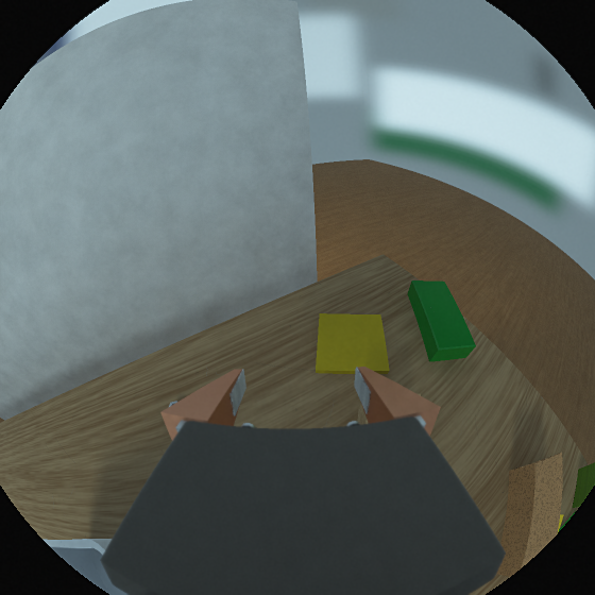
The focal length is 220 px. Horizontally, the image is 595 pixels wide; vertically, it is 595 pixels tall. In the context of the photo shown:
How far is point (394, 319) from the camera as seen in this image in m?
0.233

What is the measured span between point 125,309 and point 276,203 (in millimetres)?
410

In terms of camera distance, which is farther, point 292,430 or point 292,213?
point 292,213

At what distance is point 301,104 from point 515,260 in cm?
240.2

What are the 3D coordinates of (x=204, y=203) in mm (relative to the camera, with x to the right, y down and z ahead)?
(-173, -175, 356)

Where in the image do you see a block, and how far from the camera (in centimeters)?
[440,321], 19.3 centimeters

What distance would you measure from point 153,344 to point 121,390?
337 millimetres

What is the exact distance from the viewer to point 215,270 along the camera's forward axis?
0.453m

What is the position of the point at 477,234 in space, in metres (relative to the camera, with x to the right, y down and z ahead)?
(1.935, -0.679, 1.722)

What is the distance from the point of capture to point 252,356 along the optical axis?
21.5 cm

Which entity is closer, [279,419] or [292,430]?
[292,430]

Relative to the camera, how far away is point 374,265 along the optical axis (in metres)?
0.308

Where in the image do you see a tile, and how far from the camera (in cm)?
[351, 343], 20.9 cm

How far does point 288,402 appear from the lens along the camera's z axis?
17.8cm

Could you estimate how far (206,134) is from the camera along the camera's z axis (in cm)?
27.7

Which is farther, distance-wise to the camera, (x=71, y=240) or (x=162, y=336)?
(x=162, y=336)

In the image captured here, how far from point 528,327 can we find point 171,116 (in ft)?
6.311

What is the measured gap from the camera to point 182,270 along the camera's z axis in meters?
0.412

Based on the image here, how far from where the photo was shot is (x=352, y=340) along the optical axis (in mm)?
212
